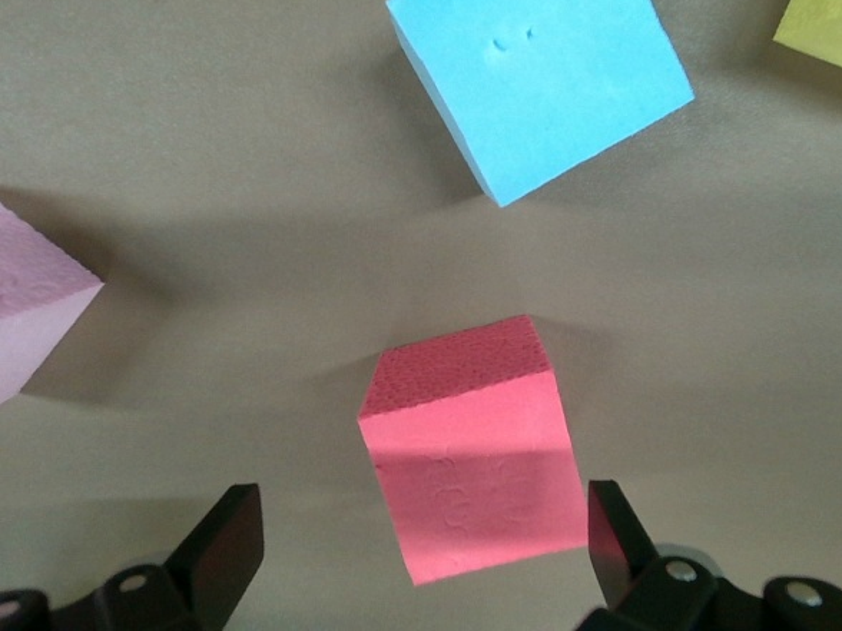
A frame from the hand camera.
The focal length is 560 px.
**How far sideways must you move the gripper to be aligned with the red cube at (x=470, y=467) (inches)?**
Approximately 0.5 in to the right.

